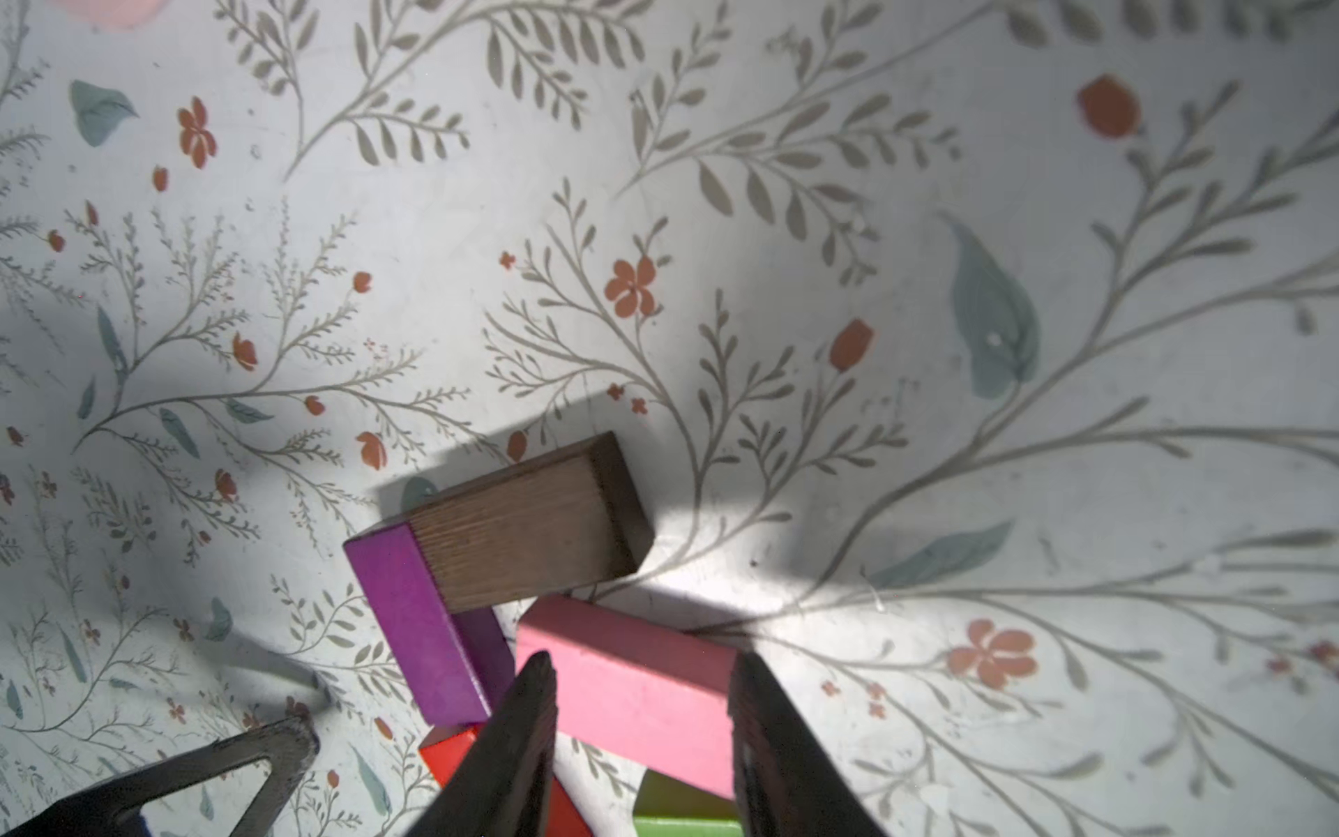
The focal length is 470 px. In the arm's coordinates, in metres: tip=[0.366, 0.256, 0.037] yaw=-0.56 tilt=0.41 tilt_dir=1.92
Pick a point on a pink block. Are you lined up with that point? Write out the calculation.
Pink block: at (644, 681)
Spot straight below the gripper: (686, 600)
Error right in the picture ≈ -0.005 m
Error up in the picture ≈ -0.010 m
Picture right, in the arm's axes = (cos(yaw), sin(yaw)) = (cos(-0.56), sin(-0.56)) = (0.847, -0.531)
Picture up, in the arm's axes = (-sin(yaw), cos(yaw)) = (0.531, 0.847)
Move = error right × picture right + error up × picture up = -0.005 × (0.847, -0.531) + (-0.010) × (0.531, 0.847) = (-0.010, -0.006) m
New position = tip + move = (0.366, 0.256) + (-0.010, -0.006) = (0.356, 0.250) m
Distance to move = √((-0.010)² + (-0.006)²) = 0.012 m
Lined up (within 0.02 m)? 0.012 < 0.02, so yes
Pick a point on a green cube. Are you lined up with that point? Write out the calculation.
Green cube: at (676, 809)
Spot straight below the gripper: (686, 600)
Error right in the picture ≈ 0.001 m
Error up in the picture ≈ -0.049 m
Picture right, in the arm's axes = (cos(yaw), sin(yaw)) = (cos(-0.56), sin(-0.56)) = (0.847, -0.531)
Picture up, in the arm's axes = (-sin(yaw), cos(yaw)) = (0.531, 0.847)
Move = error right × picture right + error up × picture up = 0.001 × (0.847, -0.531) + (-0.049) × (0.531, 0.847) = (-0.025, -0.042) m
New position = tip + move = (0.366, 0.256) + (-0.025, -0.042) = (0.341, 0.214) m
Distance to move = √((-0.025)² + (-0.042)²) = 0.049 m
Lined up (within 0.02 m)? 0.049 ≥ 0.02, so no
